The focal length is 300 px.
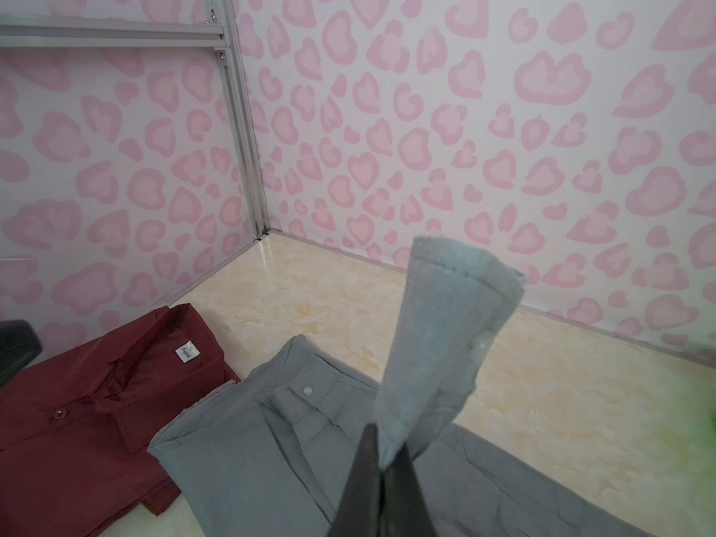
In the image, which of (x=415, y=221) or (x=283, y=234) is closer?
(x=415, y=221)

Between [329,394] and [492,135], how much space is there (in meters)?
0.470

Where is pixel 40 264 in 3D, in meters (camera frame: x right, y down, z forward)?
(-0.468, -0.006, 0.481)

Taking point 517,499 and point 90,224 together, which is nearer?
point 517,499

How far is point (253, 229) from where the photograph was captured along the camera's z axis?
84.1cm

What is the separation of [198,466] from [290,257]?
1.427 ft

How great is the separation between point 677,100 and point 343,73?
0.511 m

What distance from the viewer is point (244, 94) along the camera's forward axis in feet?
2.199

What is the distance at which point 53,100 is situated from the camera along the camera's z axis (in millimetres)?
450

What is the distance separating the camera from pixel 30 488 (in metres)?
0.328

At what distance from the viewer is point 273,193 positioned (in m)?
0.788

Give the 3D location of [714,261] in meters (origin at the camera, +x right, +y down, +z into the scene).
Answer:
(0.560, -0.010, 0.430)

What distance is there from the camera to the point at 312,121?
640 millimetres

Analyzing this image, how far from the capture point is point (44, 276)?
49.0 cm

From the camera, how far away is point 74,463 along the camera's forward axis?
348mm

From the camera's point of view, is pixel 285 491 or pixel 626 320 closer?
pixel 285 491

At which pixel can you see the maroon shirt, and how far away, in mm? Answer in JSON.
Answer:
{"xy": [69, 419], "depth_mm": 390}

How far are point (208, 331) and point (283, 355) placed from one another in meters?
0.116
